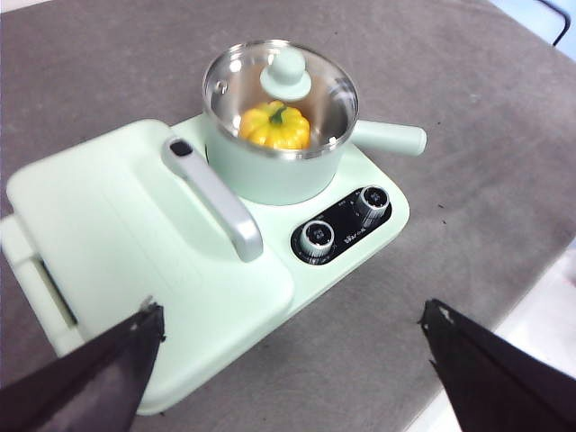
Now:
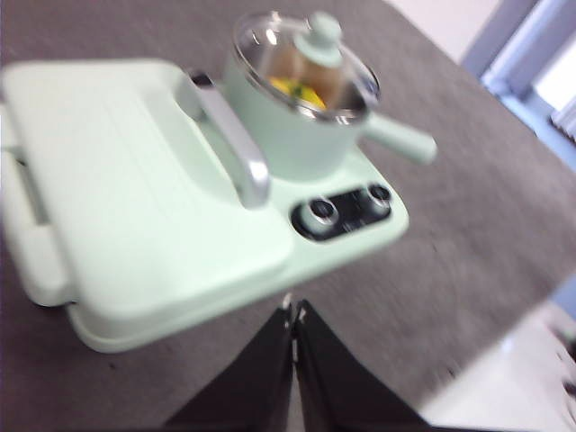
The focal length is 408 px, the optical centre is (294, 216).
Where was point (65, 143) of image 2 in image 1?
[77, 241]
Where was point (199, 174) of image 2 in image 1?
[197, 236]
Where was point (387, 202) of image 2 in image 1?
[385, 203]
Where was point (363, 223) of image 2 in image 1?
[363, 229]
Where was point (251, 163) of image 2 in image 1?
[240, 226]
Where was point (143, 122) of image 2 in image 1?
[138, 196]
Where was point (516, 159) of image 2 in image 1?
[531, 87]
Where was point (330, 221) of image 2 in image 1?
[328, 243]
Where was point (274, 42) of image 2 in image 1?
[241, 75]
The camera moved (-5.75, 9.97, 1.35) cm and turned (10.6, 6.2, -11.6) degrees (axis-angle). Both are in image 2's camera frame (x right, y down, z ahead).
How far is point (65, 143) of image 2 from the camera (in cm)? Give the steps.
In image 1: (77, 241)
Lens distortion: small
Corrected for the turn = (77, 241) rotated by (-10.6, -6.2, 11.6) degrees = (3, 269)
Disparity in y = 269 - 143 = 126 px
Pixels from centre = 269 - 216 = 53 px
Depth = (focal length * move down - pixels from centre * move ahead) / disparity = (408 * 9.97 - 53 * 1.35) / 126 = (4067.76 - 71.55) / 126 = 3996.21 / 126 = 31.7 cm
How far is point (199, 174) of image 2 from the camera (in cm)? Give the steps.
In image 1: (197, 236)
Lens distortion: small
Corrected for the turn = (197, 236) rotated by (-10.6, -6.2, 11.6) degrees = (136, 289)
Disparity in y = 289 - 174 = 115 px
Pixels from centre = 289 - 216 = 73 px
Depth = (focal length * move down - pixels from centre * move ahead) / disparity = (408 * 9.97 - 73 * 1.35) / 115 = (4067.76 - 98.55) / 115 = 3969.21 / 115 = 34.5 cm
